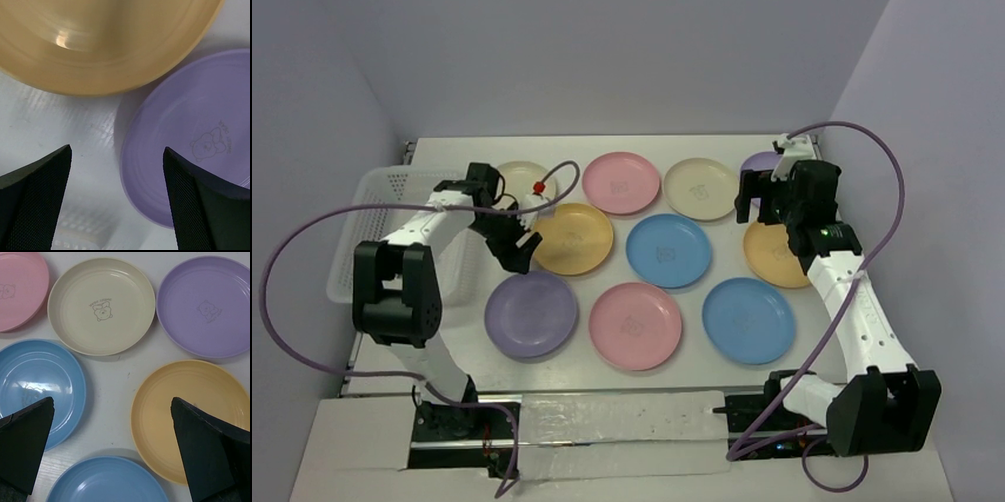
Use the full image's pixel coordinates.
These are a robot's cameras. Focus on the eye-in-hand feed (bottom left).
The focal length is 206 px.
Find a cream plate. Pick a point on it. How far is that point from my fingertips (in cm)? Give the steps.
Where the fingertips would meet: at (111, 401), depth ≈ 14.9 cm
Cream plate: at (101, 304), depth ≈ 39.4 cm
Forward = object depth - fingertip depth = 39.4 - 14.9 = 24.5 cm
Right of the fingertips ≈ -2.8 cm
Down from the fingertips ≈ -15.7 cm
Total distance = √(forward² + right² + down²) = √(24.5² + (-2.8)² + (-15.7)²) = 29.2 cm
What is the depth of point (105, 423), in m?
0.354
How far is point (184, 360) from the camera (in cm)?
34.2
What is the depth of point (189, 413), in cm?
11.0
